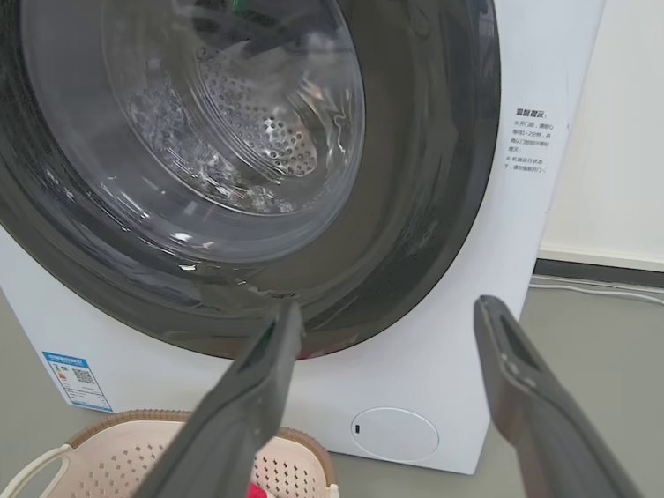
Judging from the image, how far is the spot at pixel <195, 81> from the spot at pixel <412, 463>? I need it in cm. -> roughly 51.4 cm
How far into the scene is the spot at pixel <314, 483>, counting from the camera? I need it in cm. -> Its depth is about 47.4 cm.
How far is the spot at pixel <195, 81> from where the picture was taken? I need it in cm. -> Close to 39.6 cm.
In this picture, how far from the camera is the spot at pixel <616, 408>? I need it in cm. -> The spot at pixel <616, 408> sits about 63.7 cm away.
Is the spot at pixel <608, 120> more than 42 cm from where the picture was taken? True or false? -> true
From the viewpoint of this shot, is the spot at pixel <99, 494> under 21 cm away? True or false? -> false
